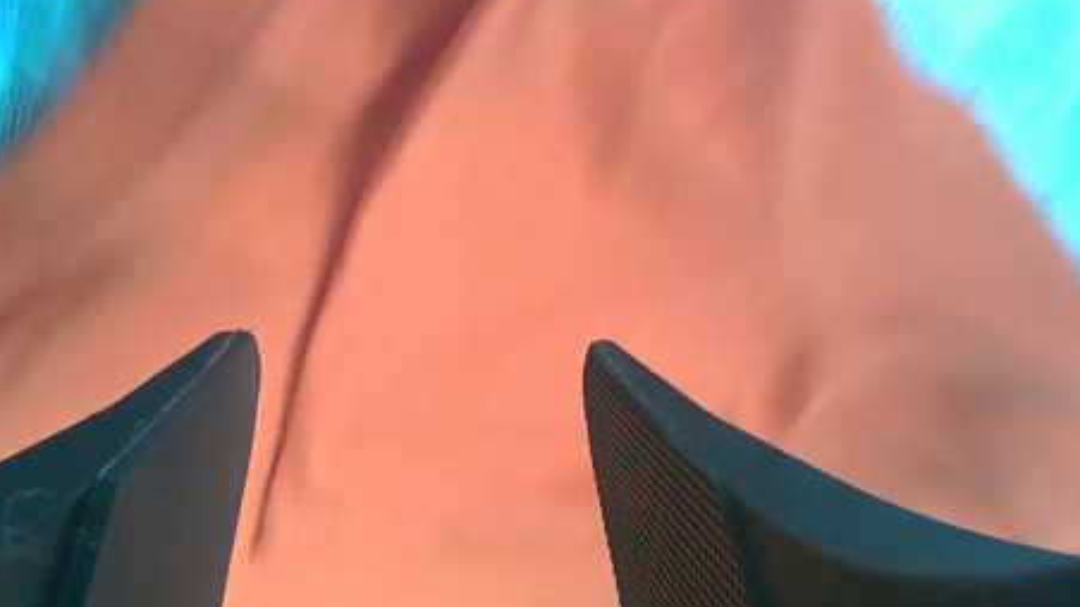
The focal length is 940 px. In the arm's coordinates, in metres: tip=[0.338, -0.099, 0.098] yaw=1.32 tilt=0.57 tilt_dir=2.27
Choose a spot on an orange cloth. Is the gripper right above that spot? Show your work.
Orange cloth: at (505, 70)
Where the gripper would land: (295, 188)
Offset right in the picture ≈ 0.051 m
Offset up in the picture ≈ 0.023 m
Picture right, in the arm's axes = (cos(yaw), sin(yaw)) = (cos(1.32), sin(1.32)) = (0.248, 0.969)
Picture up, in the arm's axes = (-sin(yaw), cos(yaw)) = (-0.969, 0.248)
Move = offset right × picture right + offset up × picture up = 0.051 × (0.248, 0.969) + 0.023 × (-0.969, 0.248) = (-0.010, 0.055) m
Goal = tip + move = (0.338, -0.099) + (-0.010, 0.055) = (0.328, -0.044) m
Distance to move = √((-0.010)² + 0.055²) = 0.056 m
Lined up (within 0.02 m)? 0.056 ≥ 0.02, so no
